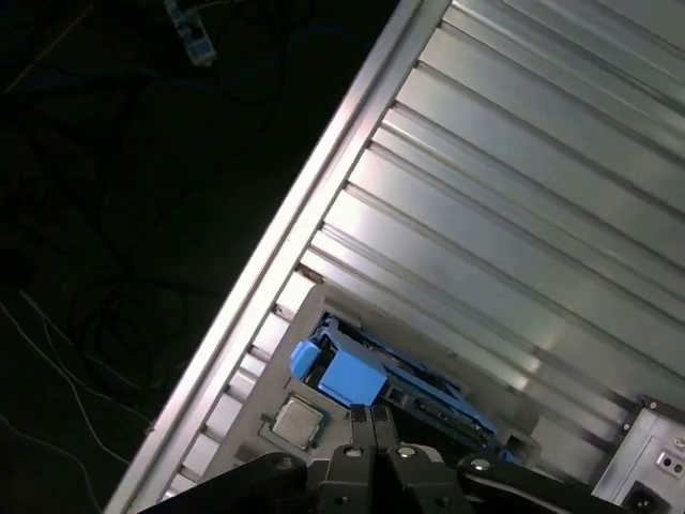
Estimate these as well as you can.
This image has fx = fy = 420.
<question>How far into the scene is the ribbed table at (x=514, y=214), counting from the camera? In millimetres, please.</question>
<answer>356 mm</answer>
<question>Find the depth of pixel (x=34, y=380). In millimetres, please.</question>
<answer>1210 mm</answer>
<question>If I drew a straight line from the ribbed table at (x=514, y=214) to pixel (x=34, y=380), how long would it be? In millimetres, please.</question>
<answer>1394 mm</answer>
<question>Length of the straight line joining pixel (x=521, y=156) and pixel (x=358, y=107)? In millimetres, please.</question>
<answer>145 mm</answer>
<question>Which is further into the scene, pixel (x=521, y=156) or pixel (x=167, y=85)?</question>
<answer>pixel (x=167, y=85)</answer>
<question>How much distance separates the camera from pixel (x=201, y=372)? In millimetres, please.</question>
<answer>355 mm</answer>
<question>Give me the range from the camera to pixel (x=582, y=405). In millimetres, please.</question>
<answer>353 mm</answer>
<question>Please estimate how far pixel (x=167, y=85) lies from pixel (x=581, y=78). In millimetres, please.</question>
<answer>1142 mm</answer>
